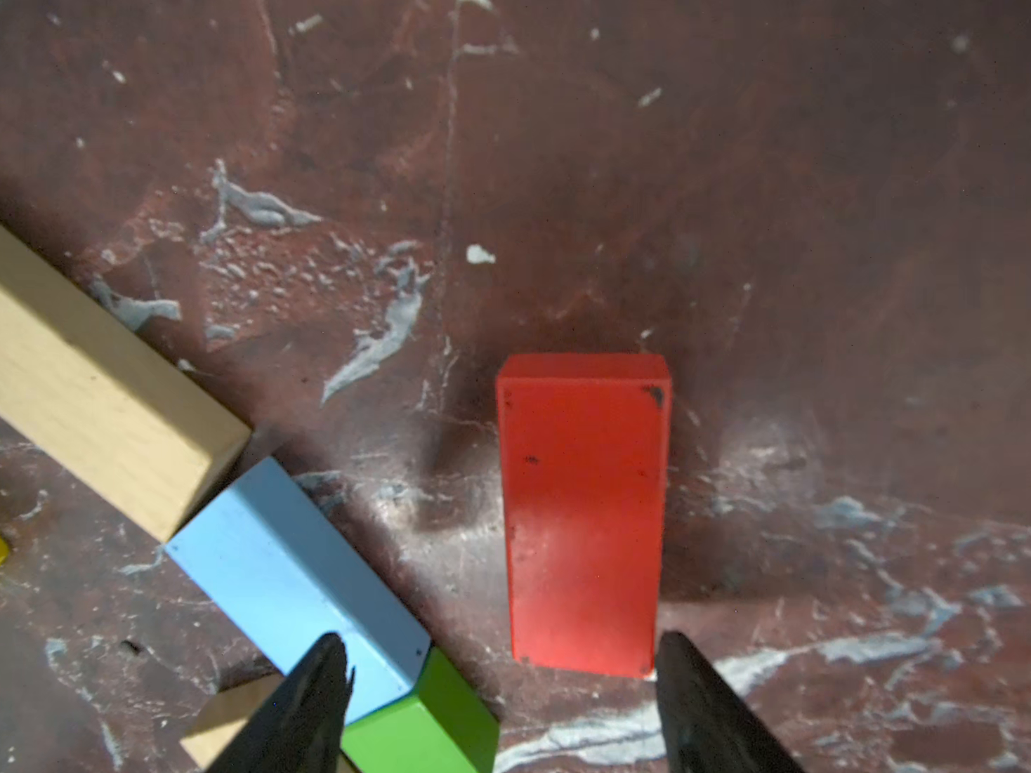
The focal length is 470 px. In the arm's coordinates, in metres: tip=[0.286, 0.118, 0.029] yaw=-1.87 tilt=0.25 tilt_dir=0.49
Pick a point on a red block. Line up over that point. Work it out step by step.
Red block: at (581, 406)
Going straight down, the gripper lands at: (505, 637)
Error right in the picture: about 0.013 m
Error up in the picture: about 0.050 m
Picture right, in the arm's axes = (cos(yaw), sin(yaw)) = (cos(-1.87), sin(-1.87)) = (-0.295, -0.956)
Picture up, in the arm's axes = (-sin(yaw), cos(yaw)) = (0.956, -0.295)
Move = error right * picture right + error up * picture up = 0.013 * (-0.295, -0.956) + 0.050 * (0.956, -0.295) = (0.044, -0.027) m
Goal = tip + move = (0.286, 0.118) + (0.044, -0.027) = (0.330, 0.091) m
Length of the move = sqrt(0.044^2 + (-0.027)^2) = 0.052 m
Already lined up (within 0.02 m)? 0.052 >= 0.02, so no
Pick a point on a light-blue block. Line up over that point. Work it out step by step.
Light-blue block: at (263, 552)
Going straight down, the gripper lands at: (505, 637)
Error right in the picture: about -0.054 m
Error up in the picture: about 0.013 m
Picture right, in the arm's axes = (cos(yaw), sin(yaw)) = (cos(-1.87), sin(-1.87)) = (-0.295, -0.956)
Picture up, in the arm's axes = (-sin(yaw), cos(yaw)) = (0.956, -0.295)
Move = error right * picture right + error up * picture up = -0.054 * (-0.295, -0.956) + 0.013 * (0.956, -0.295) = (0.028, 0.048) m
Goal = tip + move = (0.286, 0.118) + (0.028, 0.048) = (0.314, 0.166) m
Length of the move = sqrt(0.028^2 + 0.048^2) = 0.056 m
Already lined up (within 0.02 m)? 0.056 >= 0.02, so no
